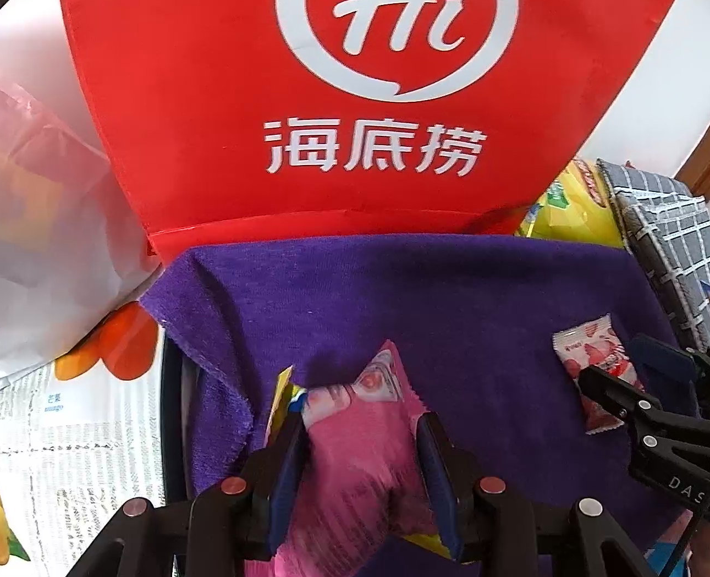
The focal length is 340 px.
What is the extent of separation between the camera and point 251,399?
15.1cm

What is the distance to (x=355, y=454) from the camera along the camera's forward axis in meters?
0.092

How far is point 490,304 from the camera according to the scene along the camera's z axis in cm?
19.9

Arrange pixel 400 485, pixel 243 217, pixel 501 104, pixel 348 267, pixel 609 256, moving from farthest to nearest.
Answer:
pixel 609 256 → pixel 348 267 → pixel 243 217 → pixel 501 104 → pixel 400 485

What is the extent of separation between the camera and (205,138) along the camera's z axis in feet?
0.376

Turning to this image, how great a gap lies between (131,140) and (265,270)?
0.309ft

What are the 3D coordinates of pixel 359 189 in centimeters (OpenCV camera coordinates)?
(0.2, -4.7, 15.5)

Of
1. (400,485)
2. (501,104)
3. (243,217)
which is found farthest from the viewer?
(243,217)

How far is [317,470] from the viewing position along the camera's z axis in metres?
0.091

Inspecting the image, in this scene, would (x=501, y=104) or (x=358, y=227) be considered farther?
(x=358, y=227)

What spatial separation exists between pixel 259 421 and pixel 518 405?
14.1 cm

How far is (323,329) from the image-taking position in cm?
17.8

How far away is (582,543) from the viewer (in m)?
0.044

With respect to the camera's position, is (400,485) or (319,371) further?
(319,371)

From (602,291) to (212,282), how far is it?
0.872ft

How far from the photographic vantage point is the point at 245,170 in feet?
0.439

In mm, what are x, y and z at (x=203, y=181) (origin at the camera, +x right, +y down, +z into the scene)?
(-65, -48, 132)

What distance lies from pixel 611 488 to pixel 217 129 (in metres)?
0.286

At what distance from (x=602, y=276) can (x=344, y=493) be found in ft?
0.792

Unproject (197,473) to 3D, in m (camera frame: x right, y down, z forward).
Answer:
(-0.067, 0.075, 0.114)

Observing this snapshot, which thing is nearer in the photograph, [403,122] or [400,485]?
[400,485]

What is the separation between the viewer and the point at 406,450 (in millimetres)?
96

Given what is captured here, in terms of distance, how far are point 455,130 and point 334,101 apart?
54mm
